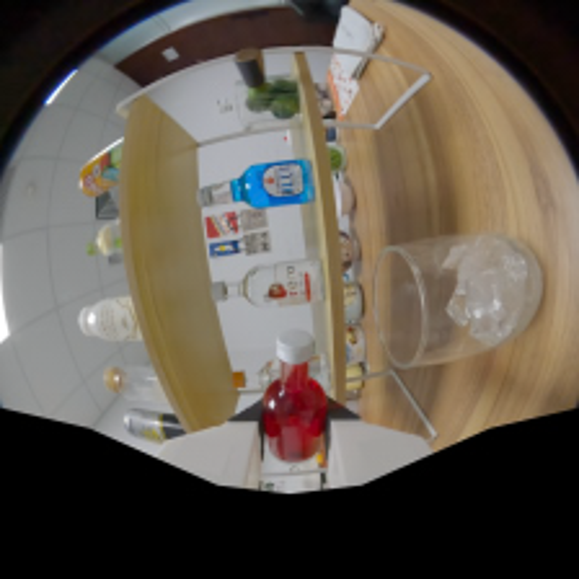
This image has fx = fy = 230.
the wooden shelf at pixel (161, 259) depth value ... 20.6 cm
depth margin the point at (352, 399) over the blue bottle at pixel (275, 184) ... 53.9 cm
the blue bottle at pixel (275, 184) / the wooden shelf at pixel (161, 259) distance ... 13.9 cm
